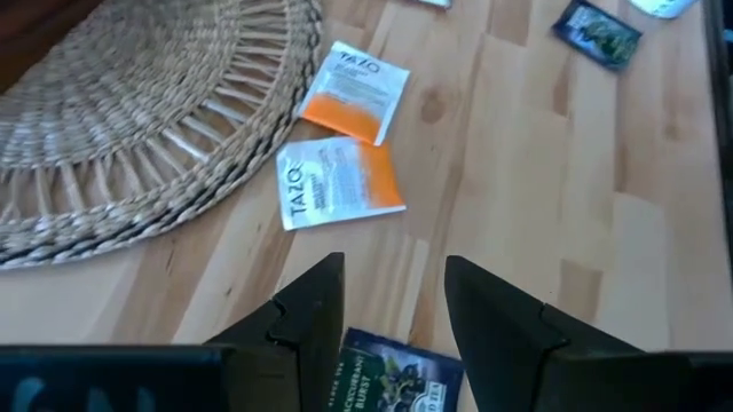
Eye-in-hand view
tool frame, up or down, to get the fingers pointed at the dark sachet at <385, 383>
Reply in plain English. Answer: Move the gripper down.
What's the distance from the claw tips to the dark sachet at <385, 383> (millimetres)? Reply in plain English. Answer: Roughly 132 millimetres.
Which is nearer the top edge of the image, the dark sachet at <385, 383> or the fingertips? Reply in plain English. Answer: The fingertips are nearer the top of the image than the dark sachet at <385, 383>.
